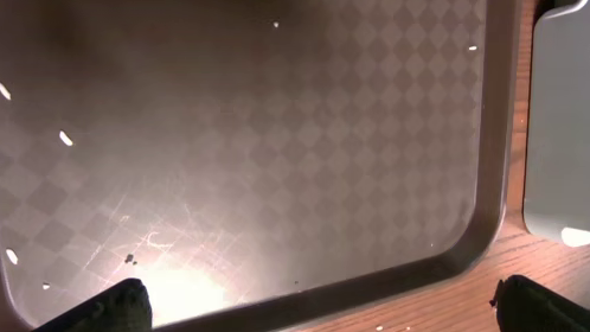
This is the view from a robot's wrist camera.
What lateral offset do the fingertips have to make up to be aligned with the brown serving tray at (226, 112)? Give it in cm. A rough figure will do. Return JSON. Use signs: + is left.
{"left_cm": 5}

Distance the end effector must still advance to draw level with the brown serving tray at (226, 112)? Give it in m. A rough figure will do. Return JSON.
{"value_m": 0.11}

